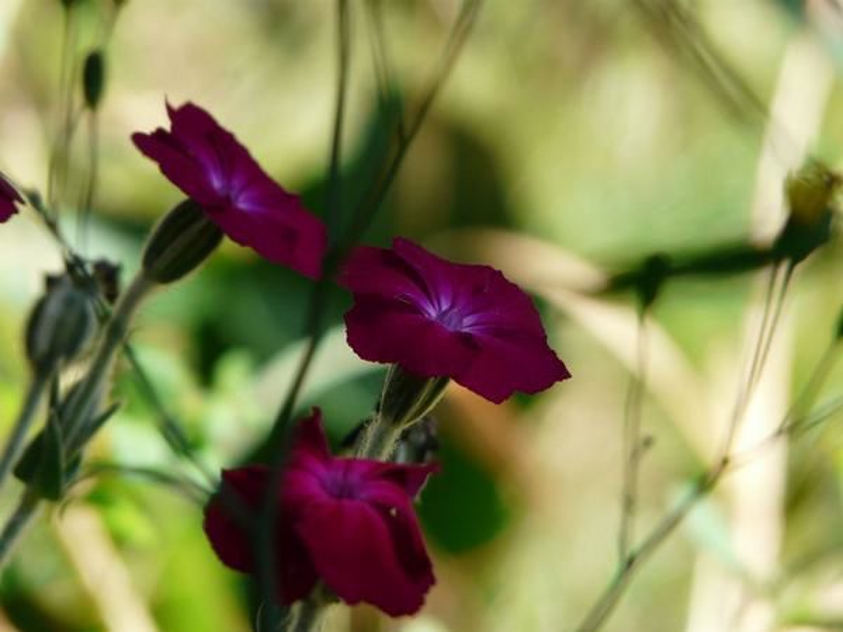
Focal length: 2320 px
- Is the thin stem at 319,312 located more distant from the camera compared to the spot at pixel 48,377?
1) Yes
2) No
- 2)
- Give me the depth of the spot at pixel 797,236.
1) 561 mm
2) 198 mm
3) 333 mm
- 3)
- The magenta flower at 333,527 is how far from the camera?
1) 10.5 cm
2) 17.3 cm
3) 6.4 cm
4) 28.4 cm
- 4)
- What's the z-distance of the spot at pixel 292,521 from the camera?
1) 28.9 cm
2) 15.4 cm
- 1)
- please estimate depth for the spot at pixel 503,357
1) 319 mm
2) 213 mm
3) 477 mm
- 1)
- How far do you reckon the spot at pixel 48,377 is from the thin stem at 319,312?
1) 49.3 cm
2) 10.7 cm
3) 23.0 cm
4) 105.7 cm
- 2)
